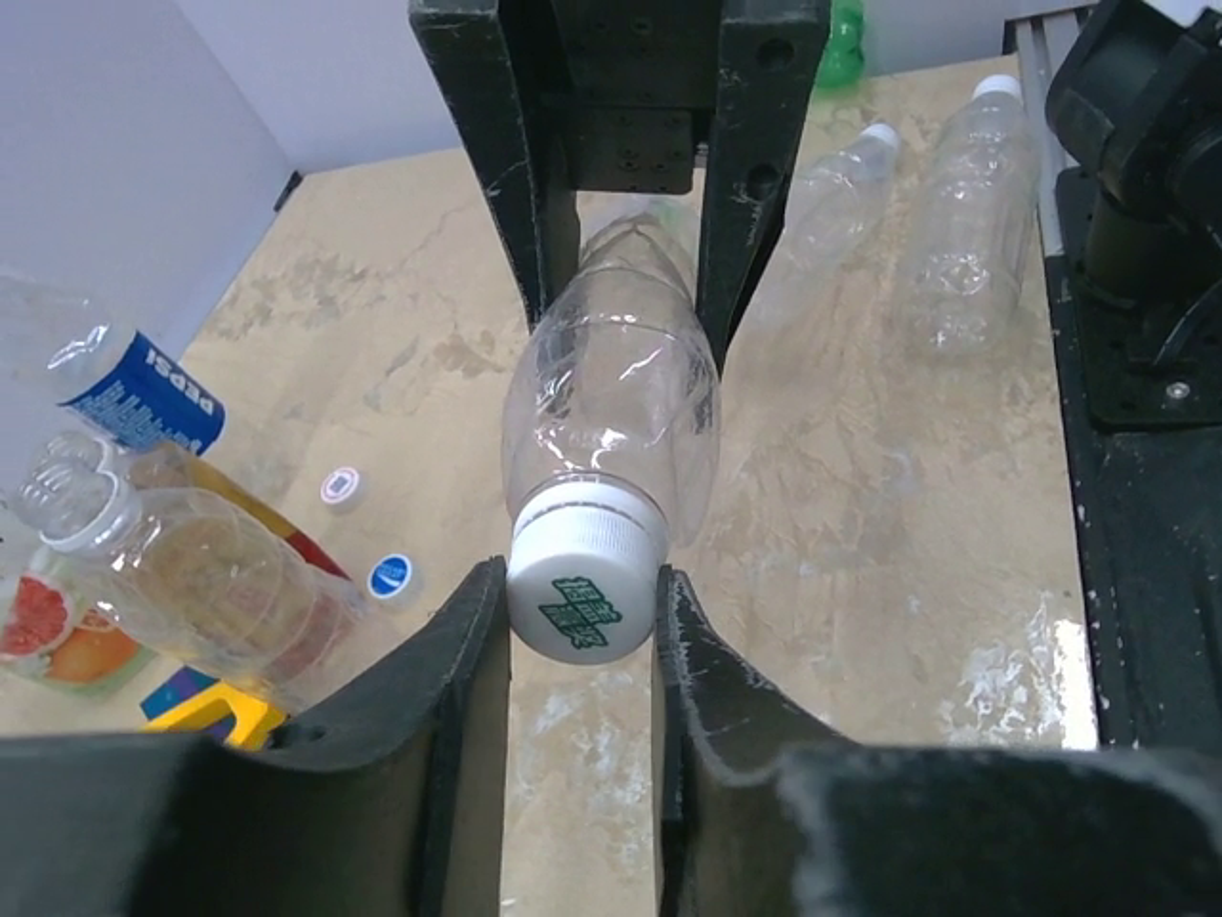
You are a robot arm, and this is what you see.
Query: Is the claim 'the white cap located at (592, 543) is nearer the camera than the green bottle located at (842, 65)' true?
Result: Yes
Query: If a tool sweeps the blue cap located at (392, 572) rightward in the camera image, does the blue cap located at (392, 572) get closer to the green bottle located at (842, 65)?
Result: Yes
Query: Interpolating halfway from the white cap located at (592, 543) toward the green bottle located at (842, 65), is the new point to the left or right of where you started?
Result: Right
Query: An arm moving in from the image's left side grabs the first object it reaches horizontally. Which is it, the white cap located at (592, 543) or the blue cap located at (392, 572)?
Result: The blue cap
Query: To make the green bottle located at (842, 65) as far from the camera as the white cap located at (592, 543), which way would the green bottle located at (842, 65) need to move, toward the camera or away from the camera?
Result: Toward the camera
